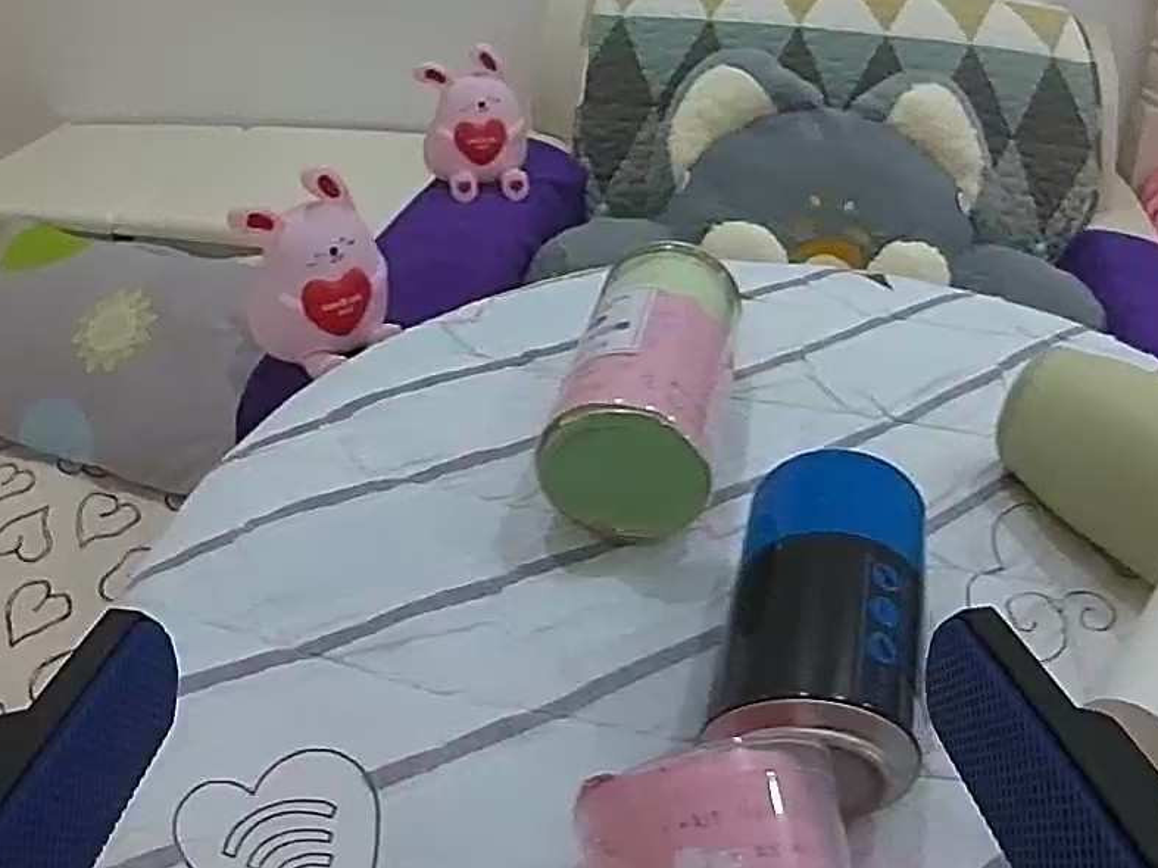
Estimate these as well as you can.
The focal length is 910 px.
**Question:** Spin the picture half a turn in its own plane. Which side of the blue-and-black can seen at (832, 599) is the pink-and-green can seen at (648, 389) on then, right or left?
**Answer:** right

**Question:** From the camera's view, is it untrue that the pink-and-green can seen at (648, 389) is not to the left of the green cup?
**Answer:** yes

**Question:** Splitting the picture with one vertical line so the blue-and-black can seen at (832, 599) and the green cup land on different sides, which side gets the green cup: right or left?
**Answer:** right

